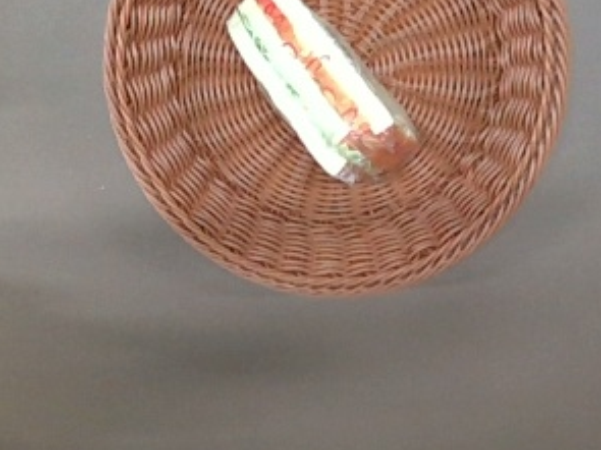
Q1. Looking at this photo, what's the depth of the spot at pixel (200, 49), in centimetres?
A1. The spot at pixel (200, 49) sits 55.0cm from the camera.

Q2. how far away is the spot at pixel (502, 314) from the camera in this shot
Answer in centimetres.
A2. The spot at pixel (502, 314) is at a depth of 59.5cm.

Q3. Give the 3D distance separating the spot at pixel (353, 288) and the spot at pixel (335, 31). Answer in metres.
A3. Going straight from the spot at pixel (353, 288) to the spot at pixel (335, 31) covers 0.169m.

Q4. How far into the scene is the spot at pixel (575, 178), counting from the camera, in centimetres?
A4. In this image, the depth of the spot at pixel (575, 178) is roughly 56.5cm.

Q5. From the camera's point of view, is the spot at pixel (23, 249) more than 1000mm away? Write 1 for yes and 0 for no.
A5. 0

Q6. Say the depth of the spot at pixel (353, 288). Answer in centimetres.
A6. In camera coordinates, the spot at pixel (353, 288) has a depth of 54.0cm.

